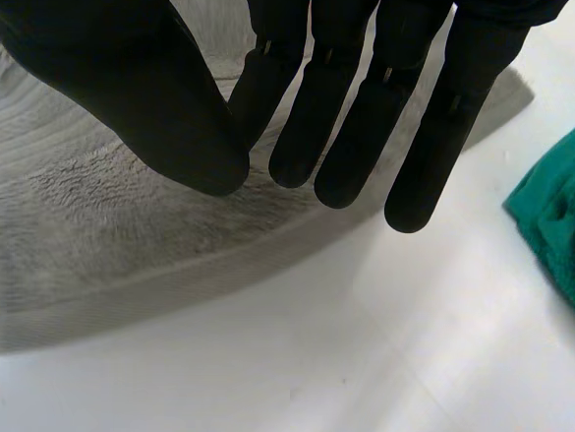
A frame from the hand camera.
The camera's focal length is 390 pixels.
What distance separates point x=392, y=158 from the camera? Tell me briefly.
From the lens, point x=392, y=158 is about 233mm away.

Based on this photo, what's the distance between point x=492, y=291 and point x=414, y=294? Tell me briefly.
The direct distance between point x=492, y=291 and point x=414, y=294 works out to 54mm.

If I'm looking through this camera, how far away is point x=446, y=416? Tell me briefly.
Point x=446, y=416 has a depth from the camera of 179mm.

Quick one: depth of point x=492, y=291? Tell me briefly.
The camera sees point x=492, y=291 at a depth of 219mm.

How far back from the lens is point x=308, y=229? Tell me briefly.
In this image, the depth of point x=308, y=229 is roughly 195mm.

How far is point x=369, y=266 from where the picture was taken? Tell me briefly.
The distance between the lens and point x=369, y=266 is 198mm.

